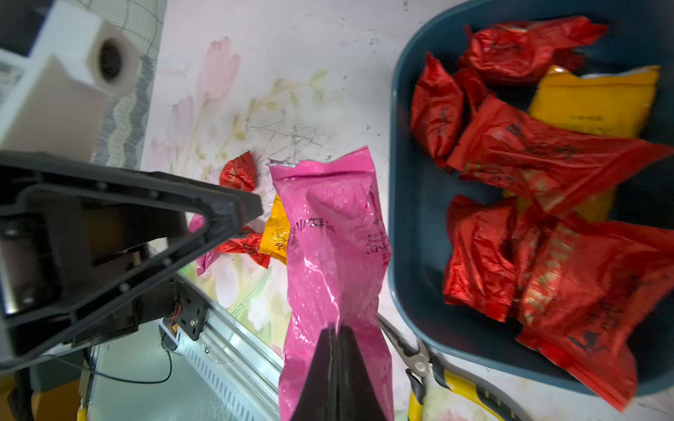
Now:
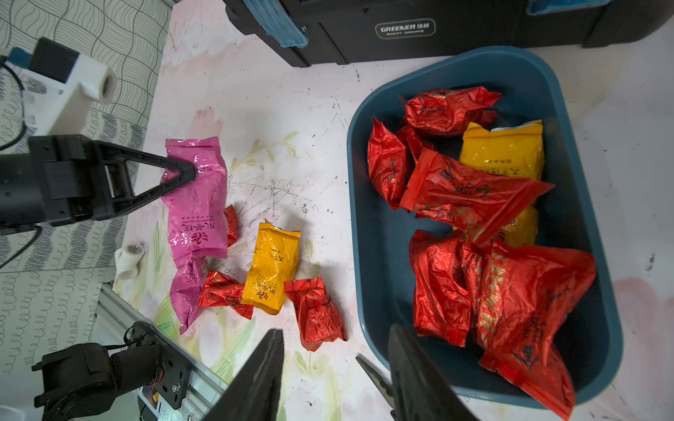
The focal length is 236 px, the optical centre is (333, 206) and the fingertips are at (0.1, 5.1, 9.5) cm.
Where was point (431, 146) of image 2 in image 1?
[494, 95]
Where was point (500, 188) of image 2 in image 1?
[591, 149]
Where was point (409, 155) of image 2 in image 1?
[466, 105]
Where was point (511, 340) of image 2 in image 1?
[567, 322]
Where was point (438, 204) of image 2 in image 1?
[496, 165]
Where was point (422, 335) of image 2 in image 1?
[449, 303]
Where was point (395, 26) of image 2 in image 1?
out of view
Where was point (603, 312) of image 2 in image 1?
out of view
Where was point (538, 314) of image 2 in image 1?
[611, 300]
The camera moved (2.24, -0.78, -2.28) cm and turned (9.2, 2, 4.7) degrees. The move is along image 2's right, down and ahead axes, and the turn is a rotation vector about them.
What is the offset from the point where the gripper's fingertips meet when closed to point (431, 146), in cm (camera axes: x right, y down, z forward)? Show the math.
Match in image 1: (494, 95)
Lens distortion: small
Without the rotation = (494, 95) rotated by (-9.2, -2, -4.7) degrees = (466, 129)
Shift in x = 466 - 431 = 35 px
Pixels from centre = 466 - 333 = 133 px
Depth = (focal length · move right - pixels from centre · move ahead) / shift = (236 · 2.24 - 133 · (-2.28)) / 35 = (528.64 - (-303.24)) / 35 = 831.88 / 35 = 23.8 cm
Right of the camera ≈ 9.9 cm
Down from the camera ≈ -5.6 cm
From the fingertips = (right, down, depth) - fingertips = (9.9, -5.6, 23.8) - (0.1, 5.1, 9.5) = (9.8, -10.7, 14.3) cm
Between the fingers? no
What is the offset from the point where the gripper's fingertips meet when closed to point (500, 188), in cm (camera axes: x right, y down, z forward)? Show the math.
Match in image 1: (591, 149)
Lens distortion: small
Without the rotation = (591, 149) rotated by (-9.2, -2, -4.7) degrees = (562, 170)
Shift in x = 562 - 500 = 62 px
Pixels from centre = 562 - 333 = 229 px
Depth = (focal length · move right - pixels from centre · move ahead) / shift = (236 · 2.24 - 229 · (-2.28)) / 62 = (528.64 - (-522.12)) / 62 = 1050.76 / 62 = 16.9 cm
Right of the camera = (x - centre x) · depth / focal length = (500 - 333) · 16.9 / 236 = 12.0 cm
Down from the camera = (y - centre y) · depth / focal length = (188 - 206) · 16.9 / 236 = -1.3 cm
From the fingertips = (right, down, depth) - fingertips = (12.0, -1.3, 16.9) - (0.1, 5.1, 9.5) = (11.9, -6.4, 7.4) cm
Between the fingers? no
